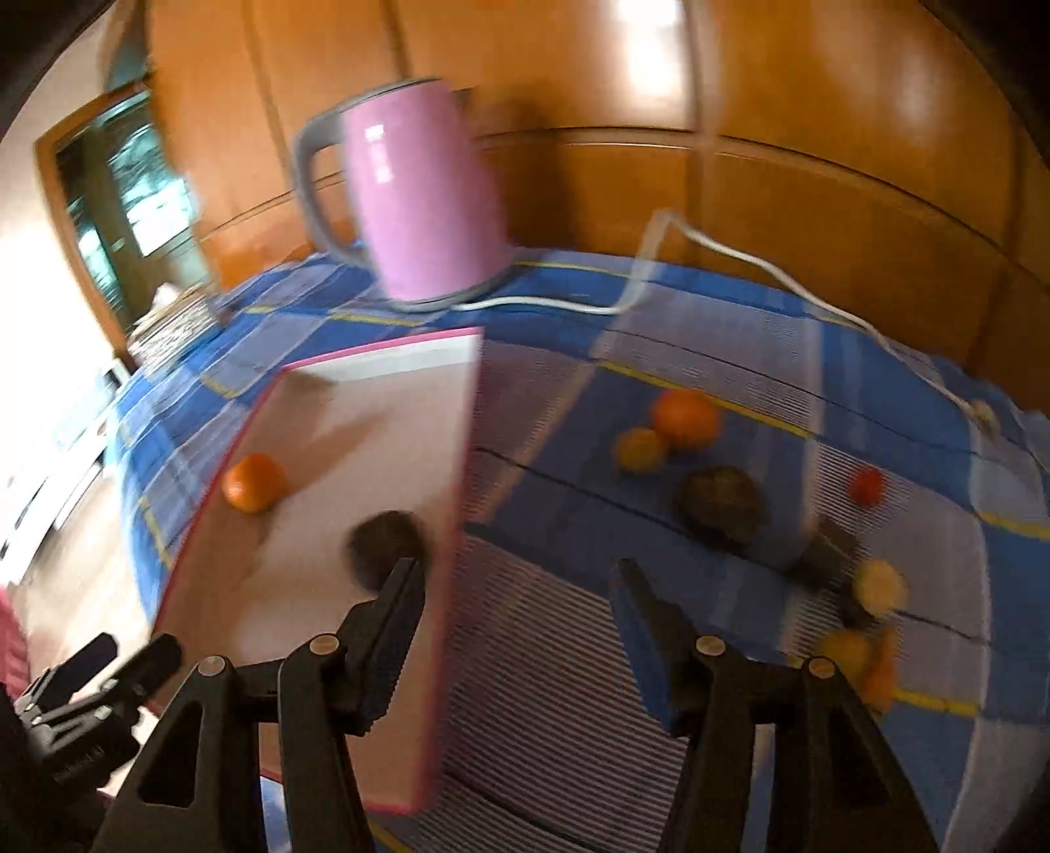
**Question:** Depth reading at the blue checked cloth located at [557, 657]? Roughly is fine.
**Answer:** 16cm

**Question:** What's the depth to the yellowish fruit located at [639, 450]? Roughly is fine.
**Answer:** 21cm

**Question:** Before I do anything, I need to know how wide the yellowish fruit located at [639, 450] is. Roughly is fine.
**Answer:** 3cm

